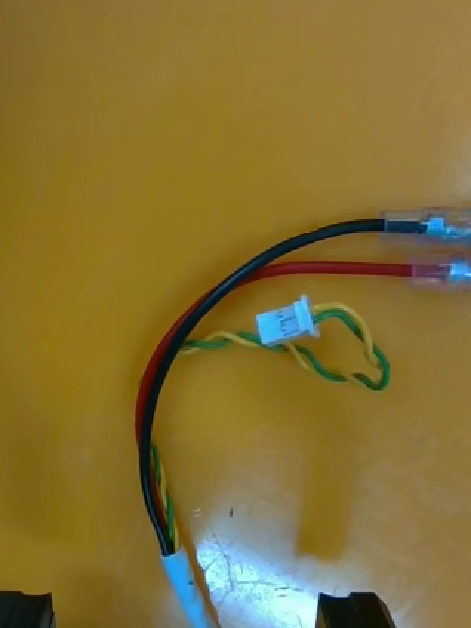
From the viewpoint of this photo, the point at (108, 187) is 4 inches away.
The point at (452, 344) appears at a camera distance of 4 inches.
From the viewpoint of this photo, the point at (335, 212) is 4 inches away.
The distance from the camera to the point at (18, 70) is 3 inches.
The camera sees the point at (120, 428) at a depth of 4 inches.
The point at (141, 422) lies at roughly 4 inches from the camera.
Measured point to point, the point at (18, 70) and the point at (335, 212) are 2 inches apart.
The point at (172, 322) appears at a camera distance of 4 inches.
